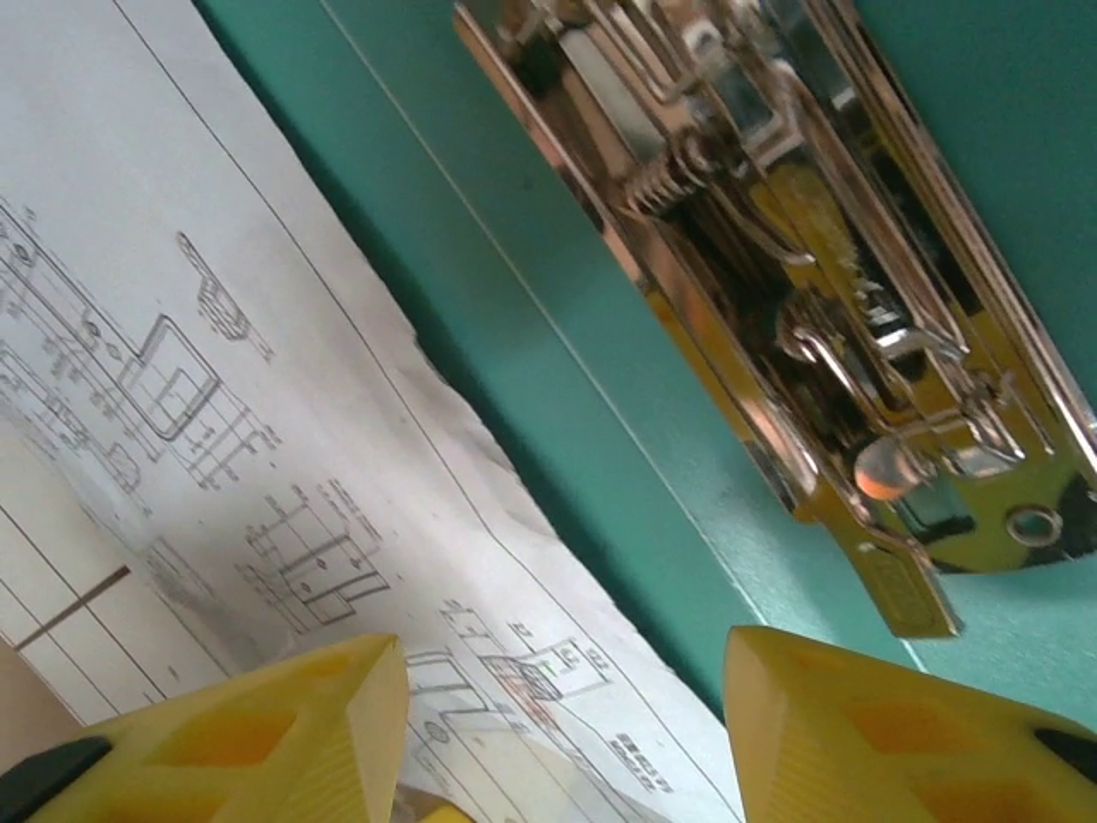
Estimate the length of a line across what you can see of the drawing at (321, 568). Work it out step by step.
Physical span ≈ 3.7 cm
Opposite edges: (268, 502), (354, 609)
Apparent span = √((354 − 268)² + (609 − 502)²) = 137 px
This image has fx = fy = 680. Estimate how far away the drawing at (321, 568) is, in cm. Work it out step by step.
Depth = focal length × physical span ÷ apparent span = 680 × 3.7 ÷ 137 = 18.4 cm
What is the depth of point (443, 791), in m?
0.22
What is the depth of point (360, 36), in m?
0.10
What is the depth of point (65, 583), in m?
0.32
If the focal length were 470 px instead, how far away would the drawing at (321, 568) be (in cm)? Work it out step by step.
Depth = focal length × physical span ÷ apparent span = 470 × 3.7 ÷ 137 = 12.7 cm
